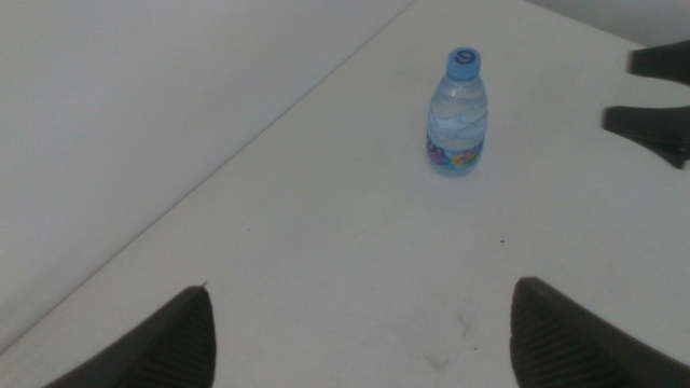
(1) The bottle right of the gripper? Answer yes or no.
Solution: Yes
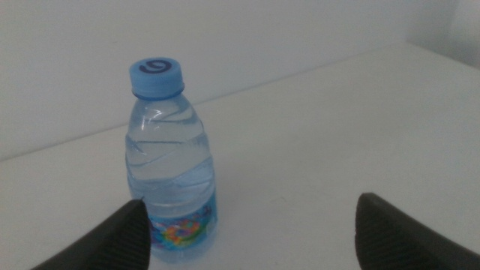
(2) The bottle right of the gripper? Answer yes or no.
Solution: No
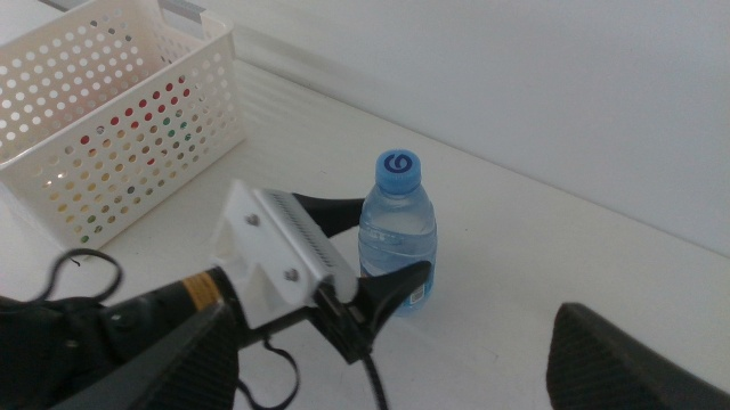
(3) The bottle right of the gripper? Answer yes or no.
Solution: Yes
